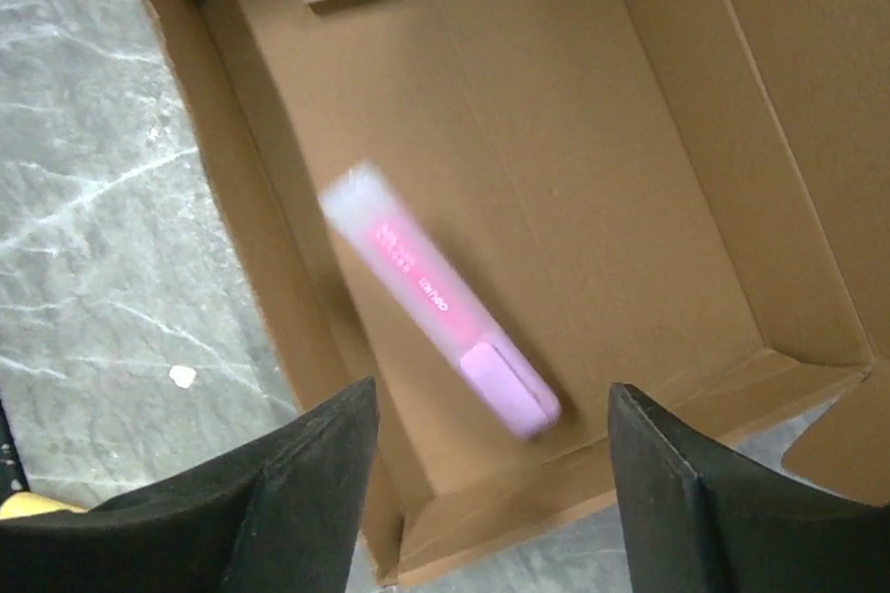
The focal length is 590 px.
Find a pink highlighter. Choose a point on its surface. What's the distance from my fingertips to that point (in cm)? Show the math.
Where the fingertips would meet: at (493, 397), depth ≈ 14.9 cm
Pink highlighter: at (441, 299), depth ≈ 24.2 cm
Forward = object depth − fingertip depth = 24.2 − 14.9 = 9.3 cm
Right of the fingertips ≈ -2.5 cm
Down from the fingertips ≈ -2.8 cm
Distance = √(forward² + right² + down²) = √(9.3² + (-2.5)² + (-2.8)²) = 10.0 cm
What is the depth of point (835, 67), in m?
0.165
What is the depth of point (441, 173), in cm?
25.6
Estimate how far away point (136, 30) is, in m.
0.250
